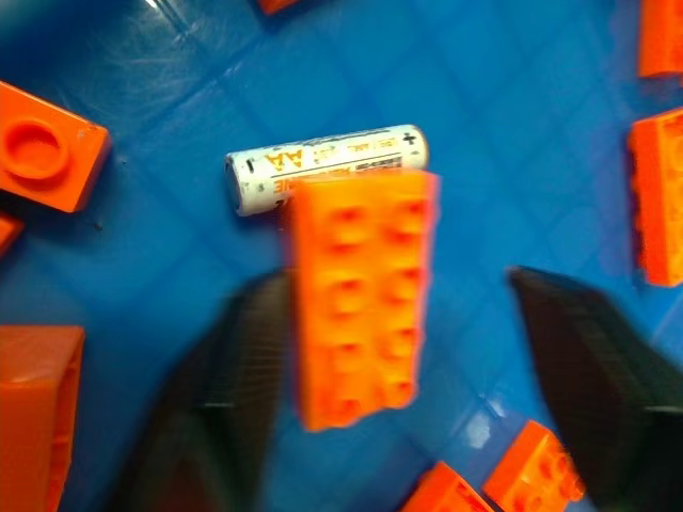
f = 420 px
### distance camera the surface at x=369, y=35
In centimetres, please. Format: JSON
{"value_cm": 11.1}

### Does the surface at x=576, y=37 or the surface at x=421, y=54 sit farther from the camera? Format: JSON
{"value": "surface at x=576, y=37"}

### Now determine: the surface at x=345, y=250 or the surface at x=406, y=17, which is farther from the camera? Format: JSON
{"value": "surface at x=406, y=17"}

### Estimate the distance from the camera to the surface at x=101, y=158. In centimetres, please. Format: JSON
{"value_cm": 8.0}

